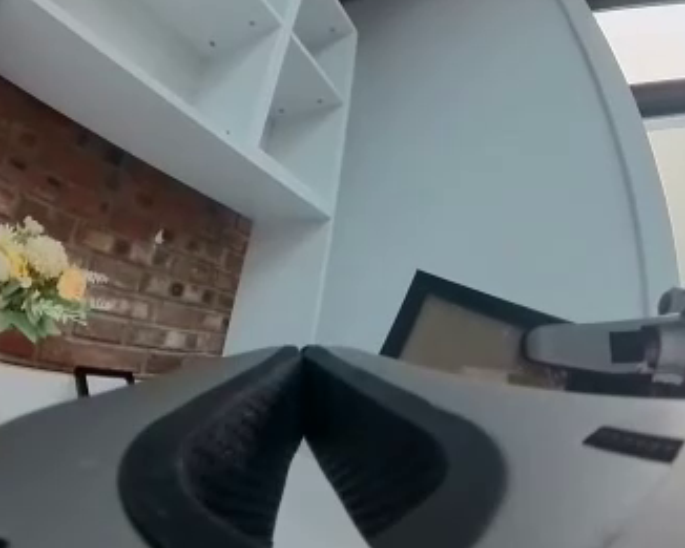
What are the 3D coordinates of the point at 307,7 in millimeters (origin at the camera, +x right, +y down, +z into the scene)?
(-81, -752, 692)

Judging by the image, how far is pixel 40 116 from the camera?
1.194ft

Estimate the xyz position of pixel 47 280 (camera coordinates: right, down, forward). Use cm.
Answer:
(-35.6, 3.0, 30.0)

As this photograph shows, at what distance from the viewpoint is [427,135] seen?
0.978 meters

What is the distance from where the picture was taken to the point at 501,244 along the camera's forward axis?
2.723 feet

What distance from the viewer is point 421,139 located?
98.6 cm

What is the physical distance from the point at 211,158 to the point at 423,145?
0.741 meters

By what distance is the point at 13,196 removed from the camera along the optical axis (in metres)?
0.360

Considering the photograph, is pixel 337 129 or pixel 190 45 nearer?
pixel 190 45

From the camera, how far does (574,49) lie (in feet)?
2.567

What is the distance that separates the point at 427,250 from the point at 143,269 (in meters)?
0.738

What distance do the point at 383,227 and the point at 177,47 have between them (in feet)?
2.499

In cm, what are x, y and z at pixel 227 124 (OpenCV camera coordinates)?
(-19.7, -25.3, 48.1)

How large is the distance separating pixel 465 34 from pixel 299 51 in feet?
2.732

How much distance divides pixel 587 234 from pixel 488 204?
27.3 cm

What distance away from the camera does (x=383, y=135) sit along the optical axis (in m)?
1.053

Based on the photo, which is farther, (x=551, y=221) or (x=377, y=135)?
(x=377, y=135)

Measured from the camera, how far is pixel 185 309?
734 mm

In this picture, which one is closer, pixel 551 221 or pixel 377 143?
pixel 551 221

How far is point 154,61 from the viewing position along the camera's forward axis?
472 mm

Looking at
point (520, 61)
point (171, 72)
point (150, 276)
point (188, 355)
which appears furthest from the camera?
point (520, 61)

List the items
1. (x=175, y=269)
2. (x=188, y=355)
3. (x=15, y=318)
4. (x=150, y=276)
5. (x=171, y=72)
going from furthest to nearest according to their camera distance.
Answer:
(x=188, y=355) > (x=175, y=269) > (x=150, y=276) > (x=171, y=72) > (x=15, y=318)

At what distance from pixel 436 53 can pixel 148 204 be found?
1141 mm
